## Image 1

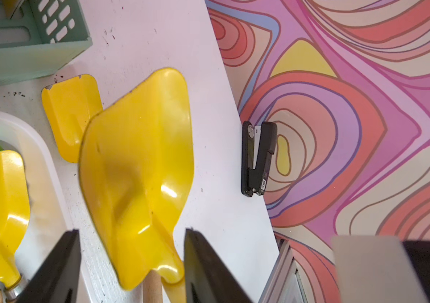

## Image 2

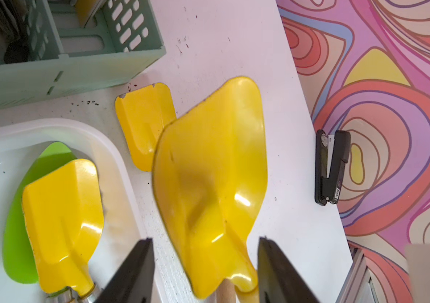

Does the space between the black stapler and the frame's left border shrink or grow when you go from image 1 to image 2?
grow
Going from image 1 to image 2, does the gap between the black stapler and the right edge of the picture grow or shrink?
shrink
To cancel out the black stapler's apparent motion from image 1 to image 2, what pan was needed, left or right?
right
